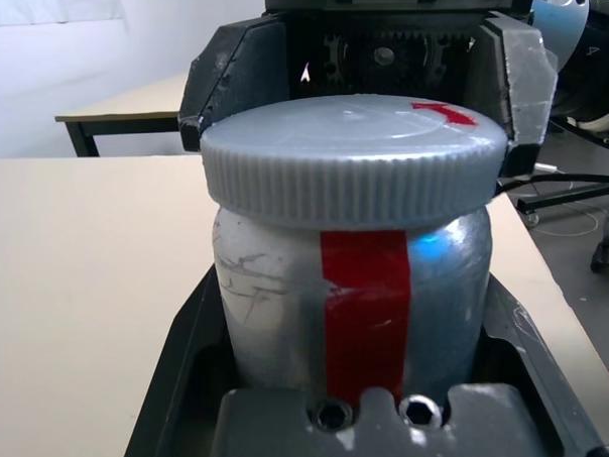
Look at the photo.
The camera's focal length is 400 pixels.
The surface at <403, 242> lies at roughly 64 millimeters from the camera.
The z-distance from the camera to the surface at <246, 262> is 69 millimeters.
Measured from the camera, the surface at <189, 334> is 83 millimeters away.
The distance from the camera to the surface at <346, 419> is 60 millimeters.
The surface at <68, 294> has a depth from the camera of 364 millimeters.
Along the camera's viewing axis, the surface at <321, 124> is 73 millimeters out.
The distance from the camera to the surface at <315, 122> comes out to 75 millimeters.
